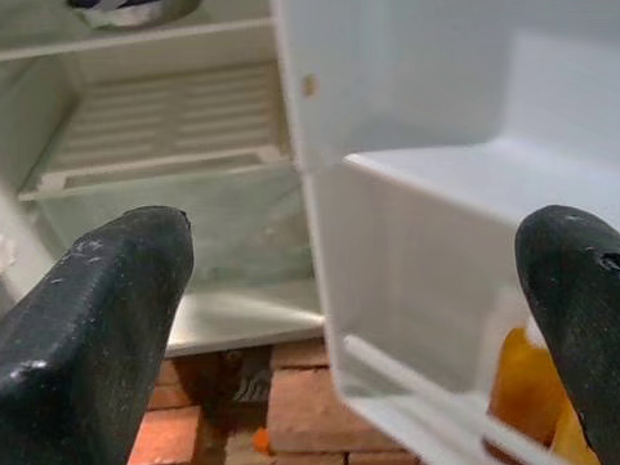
> how far the surface at x=380, y=286 from the surface at x=547, y=343
A: 0.264 meters
B: 0.436 meters
B
> I'd like the distance from the camera to the surface at x=163, y=463.
A: 0.571 meters
B: 0.389 meters
C: 0.837 meters
D: 1.229 meters
C
> Who's closer to the camera, the surface at x=496, y=387 or the surface at x=547, y=343?
A: the surface at x=547, y=343
B: the surface at x=496, y=387
A
> Under 1.1 meters from the camera, the surface at x=380, y=286?
A: No
B: Yes
B
> What distance separates the surface at x=561, y=188 from the camera?
A: 0.176 meters
B: 0.347 meters
B
